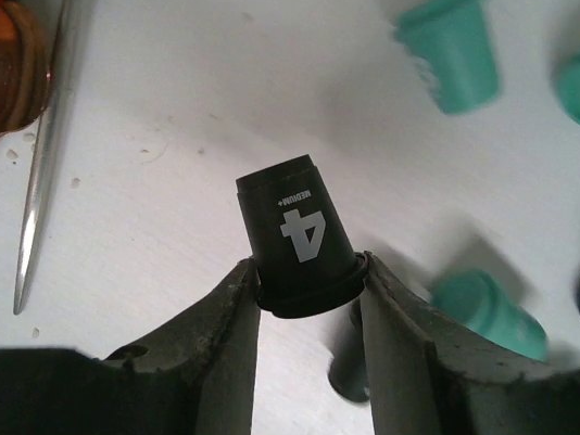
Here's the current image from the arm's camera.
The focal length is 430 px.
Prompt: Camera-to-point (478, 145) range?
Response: About 18.4 centimeters.

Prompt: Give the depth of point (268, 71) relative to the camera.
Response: About 17.7 centimeters.

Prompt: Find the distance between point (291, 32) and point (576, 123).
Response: About 12.7 centimeters.

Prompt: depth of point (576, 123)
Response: About 18.1 centimeters.

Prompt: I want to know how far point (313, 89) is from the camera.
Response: About 17.9 centimeters.

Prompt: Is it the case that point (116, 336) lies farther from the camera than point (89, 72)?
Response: Yep.

